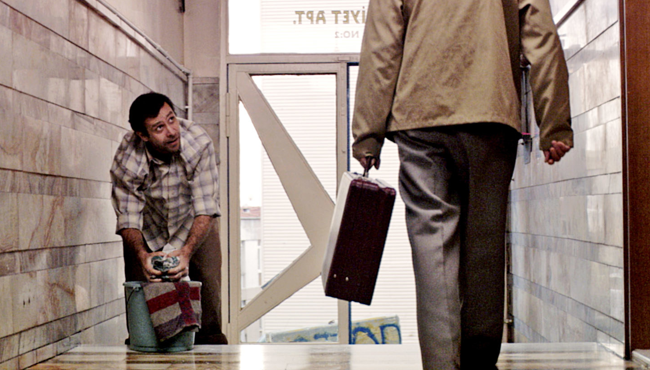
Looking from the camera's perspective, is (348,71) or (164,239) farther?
(348,71)

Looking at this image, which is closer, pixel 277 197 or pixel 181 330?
pixel 181 330

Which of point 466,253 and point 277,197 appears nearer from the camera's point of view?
point 466,253

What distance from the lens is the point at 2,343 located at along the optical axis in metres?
2.41

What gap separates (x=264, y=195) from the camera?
17.8 ft

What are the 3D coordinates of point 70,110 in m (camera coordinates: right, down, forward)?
(-1.02, -0.30, 3.05)

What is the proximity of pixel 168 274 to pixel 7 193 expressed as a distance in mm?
720

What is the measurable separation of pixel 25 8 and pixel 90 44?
65 centimetres

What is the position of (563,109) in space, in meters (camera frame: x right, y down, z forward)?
(0.62, -0.20, 1.96)

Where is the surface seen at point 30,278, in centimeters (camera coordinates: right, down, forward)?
(-102, 32, 264)

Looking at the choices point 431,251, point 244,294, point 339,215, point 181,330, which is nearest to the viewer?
point 431,251

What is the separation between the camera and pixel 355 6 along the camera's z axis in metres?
5.50

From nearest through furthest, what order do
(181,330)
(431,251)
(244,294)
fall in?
1. (431,251)
2. (181,330)
3. (244,294)

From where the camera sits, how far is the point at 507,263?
492cm

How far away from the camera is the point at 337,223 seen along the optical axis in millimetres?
2310

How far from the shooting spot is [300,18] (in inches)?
216

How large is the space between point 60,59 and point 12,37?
406mm

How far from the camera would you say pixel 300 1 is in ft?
17.9

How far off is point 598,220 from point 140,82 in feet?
8.23

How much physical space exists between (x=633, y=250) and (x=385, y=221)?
92 cm

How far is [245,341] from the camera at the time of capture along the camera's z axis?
5324 mm

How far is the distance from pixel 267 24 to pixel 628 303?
11.9ft

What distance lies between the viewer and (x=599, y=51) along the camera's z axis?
2940 millimetres
